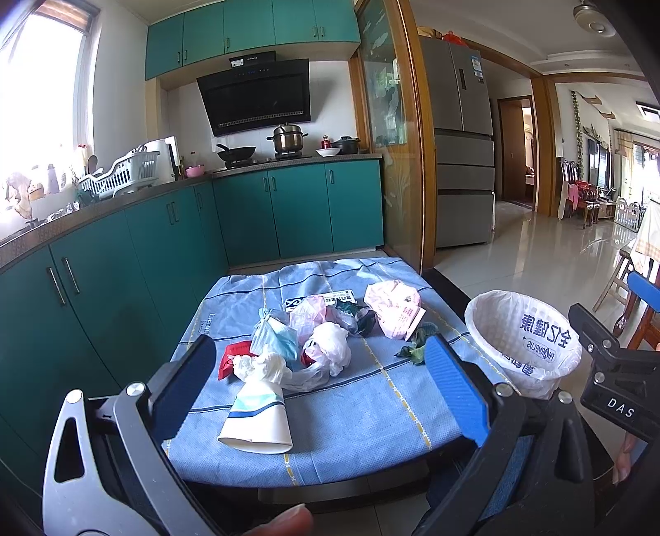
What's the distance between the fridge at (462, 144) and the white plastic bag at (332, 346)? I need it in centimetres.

203.5 centimetres

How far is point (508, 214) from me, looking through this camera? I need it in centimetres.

298.1 centimetres

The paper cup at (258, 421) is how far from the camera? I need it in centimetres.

24.0 centimetres

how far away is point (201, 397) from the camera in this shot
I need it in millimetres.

311 millimetres

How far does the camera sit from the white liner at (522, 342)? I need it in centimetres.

45.5 centimetres

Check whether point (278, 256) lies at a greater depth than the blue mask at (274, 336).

yes

